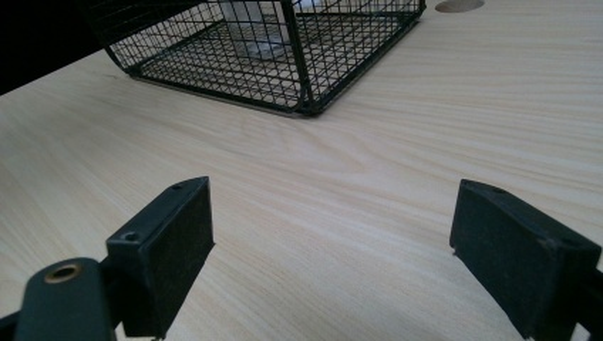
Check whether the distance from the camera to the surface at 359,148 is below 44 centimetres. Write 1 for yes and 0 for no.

1

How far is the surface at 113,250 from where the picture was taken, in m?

0.060 metres.

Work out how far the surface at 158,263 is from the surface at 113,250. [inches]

0.4 inches.

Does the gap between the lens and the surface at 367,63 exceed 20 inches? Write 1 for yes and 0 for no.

0

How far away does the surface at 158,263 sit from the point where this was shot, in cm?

6.4 centimetres.

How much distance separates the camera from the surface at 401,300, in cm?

12.4 centimetres.

